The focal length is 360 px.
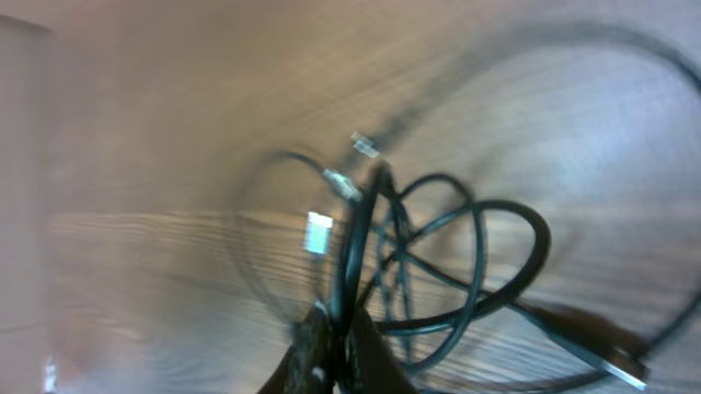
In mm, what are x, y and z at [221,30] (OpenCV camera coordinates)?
(-127, -166, 356)

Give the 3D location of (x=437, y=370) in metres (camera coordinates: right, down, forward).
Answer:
(0.056, 0.109, 0.219)

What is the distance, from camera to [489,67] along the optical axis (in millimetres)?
198

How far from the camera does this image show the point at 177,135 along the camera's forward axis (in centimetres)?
41.2

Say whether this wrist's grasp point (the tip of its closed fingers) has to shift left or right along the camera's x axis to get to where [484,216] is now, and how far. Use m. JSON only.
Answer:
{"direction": "right", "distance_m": 0.078}

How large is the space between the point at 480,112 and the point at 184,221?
341mm

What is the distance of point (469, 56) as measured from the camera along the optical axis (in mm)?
204

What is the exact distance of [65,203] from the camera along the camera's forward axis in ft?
2.265

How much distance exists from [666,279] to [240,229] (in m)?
0.306

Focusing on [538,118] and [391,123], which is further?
[391,123]

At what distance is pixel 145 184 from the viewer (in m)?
0.466

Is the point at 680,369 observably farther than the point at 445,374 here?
No

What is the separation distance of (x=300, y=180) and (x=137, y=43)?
14.44 inches

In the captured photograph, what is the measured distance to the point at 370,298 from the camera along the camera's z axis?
247mm

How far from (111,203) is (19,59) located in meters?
0.468

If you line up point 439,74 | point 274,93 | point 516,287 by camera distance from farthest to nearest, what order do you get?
1. point 274,93
2. point 439,74
3. point 516,287

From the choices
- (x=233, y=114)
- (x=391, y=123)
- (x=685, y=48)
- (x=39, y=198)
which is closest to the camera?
(x=685, y=48)

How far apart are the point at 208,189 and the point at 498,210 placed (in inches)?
11.46

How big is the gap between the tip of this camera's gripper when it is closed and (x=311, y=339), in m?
0.023

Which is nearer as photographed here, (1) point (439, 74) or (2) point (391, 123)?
(1) point (439, 74)

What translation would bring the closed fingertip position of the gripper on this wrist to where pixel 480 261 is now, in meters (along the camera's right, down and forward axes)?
(0.076, 0.003, 0.108)

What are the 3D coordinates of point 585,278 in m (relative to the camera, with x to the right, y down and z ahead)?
(0.116, 0.041, 0.172)

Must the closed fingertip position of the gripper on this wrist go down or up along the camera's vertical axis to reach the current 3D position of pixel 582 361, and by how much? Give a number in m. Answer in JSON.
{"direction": "down", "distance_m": 0.047}

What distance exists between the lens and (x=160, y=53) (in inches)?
17.26

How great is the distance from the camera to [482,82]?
20.0cm

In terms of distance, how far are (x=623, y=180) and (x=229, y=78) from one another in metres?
0.325

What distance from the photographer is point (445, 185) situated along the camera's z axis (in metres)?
0.215
